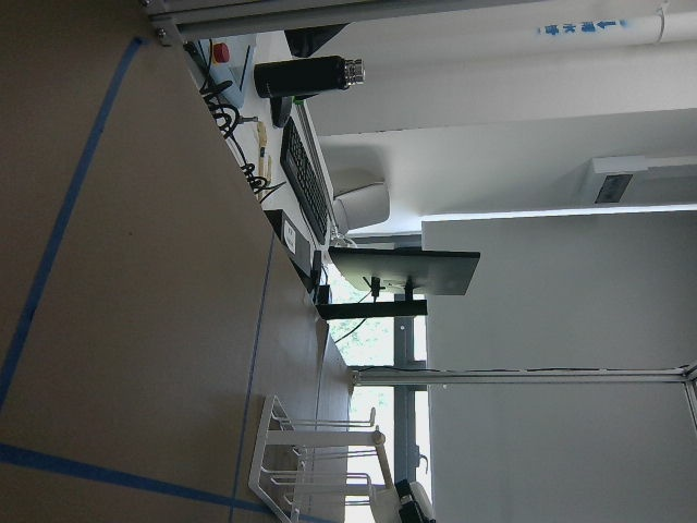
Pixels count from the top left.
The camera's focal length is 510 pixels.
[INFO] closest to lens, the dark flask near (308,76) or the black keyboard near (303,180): the dark flask
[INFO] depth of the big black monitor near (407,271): 1.166 metres
